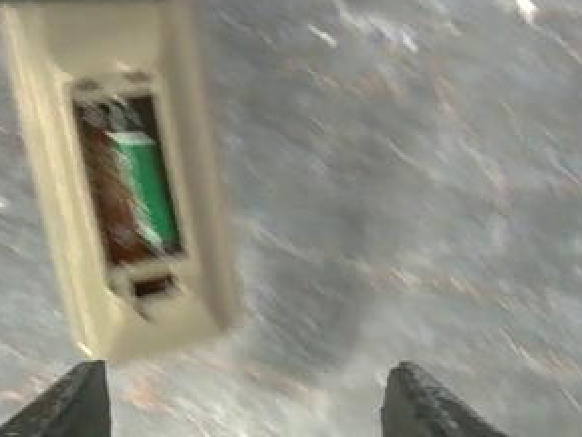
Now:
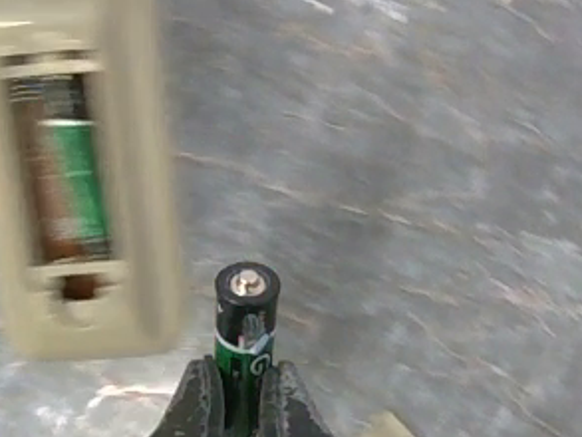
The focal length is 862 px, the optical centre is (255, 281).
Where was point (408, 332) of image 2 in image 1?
hidden
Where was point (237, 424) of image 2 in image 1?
on the gripper
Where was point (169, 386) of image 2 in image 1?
out of view
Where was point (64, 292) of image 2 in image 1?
moved
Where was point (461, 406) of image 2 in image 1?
out of view
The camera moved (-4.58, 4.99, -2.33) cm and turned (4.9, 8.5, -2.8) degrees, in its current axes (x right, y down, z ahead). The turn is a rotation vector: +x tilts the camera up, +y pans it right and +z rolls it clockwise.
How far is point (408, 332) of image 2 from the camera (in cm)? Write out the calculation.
In image 1: hidden, so can't triangulate
Depth ≈ 31.4 cm
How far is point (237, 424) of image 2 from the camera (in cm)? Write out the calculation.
In image 1: it moves with the camera, so can't triangulate
Depth ≈ 13.4 cm
